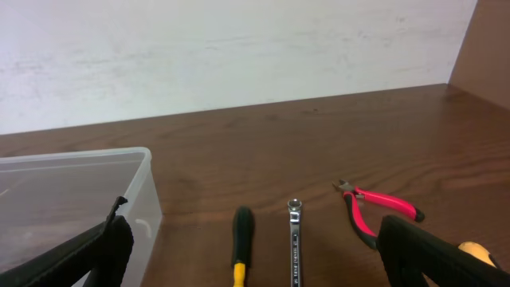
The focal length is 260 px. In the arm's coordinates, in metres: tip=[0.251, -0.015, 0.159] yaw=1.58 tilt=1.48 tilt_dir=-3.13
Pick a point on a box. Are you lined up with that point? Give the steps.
Box: at (60, 187)
Going straight down, the gripper lands: below the picture
Offset right in the picture ≈ -0.238 m
Offset up in the picture ≈ 0.170 m
Picture right, in the arm's axes = (cos(yaw), sin(yaw)) = (cos(1.58), sin(1.58)) = (-0.009, 1.000)
Picture up, in the arm's axes = (-sin(yaw), cos(yaw)) = (-1.000, -0.009)
Move = offset right · picture right + offset up · picture up = -0.238 · (-0.009, 1.000) + 0.170 · (-1.000, -0.009) = (-0.168, -0.240) m
Goal = tip + move = (0.251, -0.015) + (-0.168, -0.240) = (0.083, -0.255) m
Length of the move = √((-0.168)² + (-0.240)²) = 0.293 m
Lined up (within 0.02 m)? 0.293 ≥ 0.02, so no
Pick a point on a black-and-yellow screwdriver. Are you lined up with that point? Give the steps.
Black-and-yellow screwdriver: at (243, 226)
Going straight down, the gripper lands: below the picture
Offset right in the picture ≈ -0.029 m
Offset up in the picture ≈ 0.148 m
Picture right, in the arm's axes = (cos(yaw), sin(yaw)) = (cos(1.58), sin(1.58)) = (-0.009, 1.000)
Picture up, in the arm's axes = (-sin(yaw), cos(yaw)) = (-1.000, -0.009)
Move = offset right · picture right + offset up · picture up = -0.029 · (-0.009, 1.000) + 0.148 · (-1.000, -0.009) = (-0.148, -0.030) m
Goal = tip + move = (0.251, -0.015) + (-0.148, -0.030) = (0.103, -0.045) m
Length of the move = √((-0.148)² + (-0.030)²) = 0.151 m
Lined up (within 0.02 m)? 0.151 ≥ 0.02, so no
